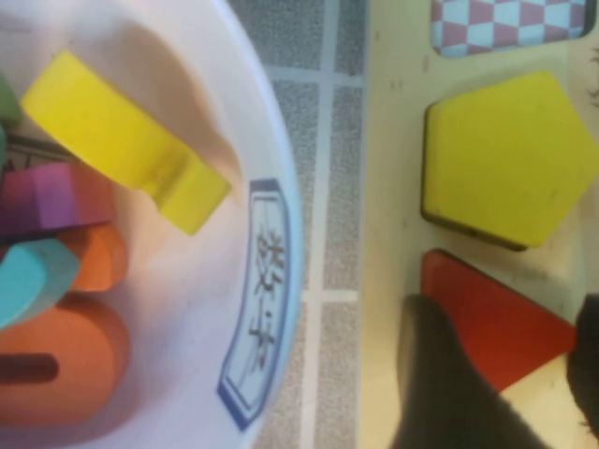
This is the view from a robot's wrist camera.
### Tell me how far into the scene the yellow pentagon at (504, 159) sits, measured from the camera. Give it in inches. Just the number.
4.6

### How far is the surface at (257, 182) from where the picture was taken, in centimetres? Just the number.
9.5

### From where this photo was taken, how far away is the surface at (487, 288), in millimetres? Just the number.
119

